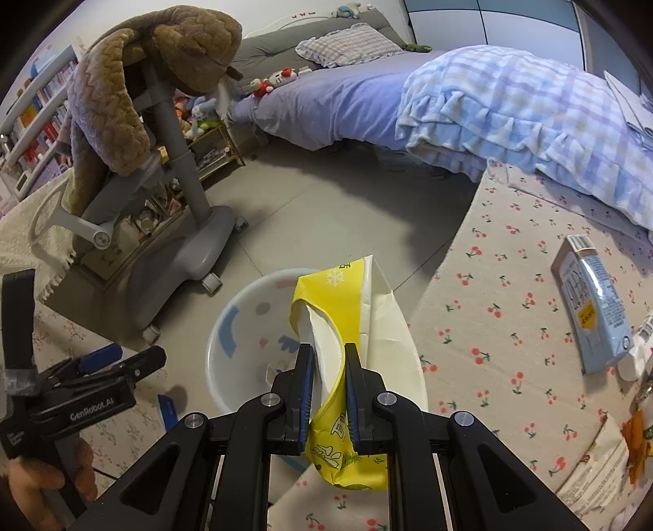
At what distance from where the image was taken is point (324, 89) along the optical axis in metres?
0.64

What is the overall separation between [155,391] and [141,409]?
0.219 ft

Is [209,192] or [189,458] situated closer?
[189,458]

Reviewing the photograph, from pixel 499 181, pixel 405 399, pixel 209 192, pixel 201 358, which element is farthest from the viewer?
pixel 209 192

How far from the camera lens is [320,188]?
944mm

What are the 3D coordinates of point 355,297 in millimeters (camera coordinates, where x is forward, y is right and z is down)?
(131, 14, 5)

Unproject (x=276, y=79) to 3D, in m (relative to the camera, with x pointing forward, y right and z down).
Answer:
(0.876, -0.248, -0.986)

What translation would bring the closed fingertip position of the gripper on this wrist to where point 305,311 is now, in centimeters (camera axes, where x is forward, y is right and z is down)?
(0.5, -1.4, -2.4)

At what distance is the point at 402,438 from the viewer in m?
0.06

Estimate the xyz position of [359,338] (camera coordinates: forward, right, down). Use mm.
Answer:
(118, 15, 24)

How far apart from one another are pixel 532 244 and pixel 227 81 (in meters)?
1.83

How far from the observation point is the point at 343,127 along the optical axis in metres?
0.66

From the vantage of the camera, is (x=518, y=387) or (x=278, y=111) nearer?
(x=518, y=387)

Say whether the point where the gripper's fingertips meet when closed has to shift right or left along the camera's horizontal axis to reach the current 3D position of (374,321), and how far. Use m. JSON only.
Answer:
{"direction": "right", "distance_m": 0.023}

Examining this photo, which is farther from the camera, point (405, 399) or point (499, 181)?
point (499, 181)

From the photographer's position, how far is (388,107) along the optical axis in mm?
485

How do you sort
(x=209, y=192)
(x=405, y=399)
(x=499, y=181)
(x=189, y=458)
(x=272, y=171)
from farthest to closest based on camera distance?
(x=209, y=192) > (x=272, y=171) > (x=499, y=181) > (x=405, y=399) > (x=189, y=458)

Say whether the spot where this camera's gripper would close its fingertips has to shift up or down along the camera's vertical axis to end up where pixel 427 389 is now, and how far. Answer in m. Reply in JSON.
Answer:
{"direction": "down", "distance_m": 0.042}

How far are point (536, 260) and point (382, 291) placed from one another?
19.7 cm

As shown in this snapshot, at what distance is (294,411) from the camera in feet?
0.24

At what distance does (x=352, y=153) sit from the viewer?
104.8cm

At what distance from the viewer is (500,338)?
17.3 cm

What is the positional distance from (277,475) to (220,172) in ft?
5.60

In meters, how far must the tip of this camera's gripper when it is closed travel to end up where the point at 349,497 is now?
0.12

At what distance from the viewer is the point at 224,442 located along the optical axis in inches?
2.50

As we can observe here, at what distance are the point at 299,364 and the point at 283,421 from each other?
3.2 centimetres

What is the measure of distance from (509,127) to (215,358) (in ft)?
1.66
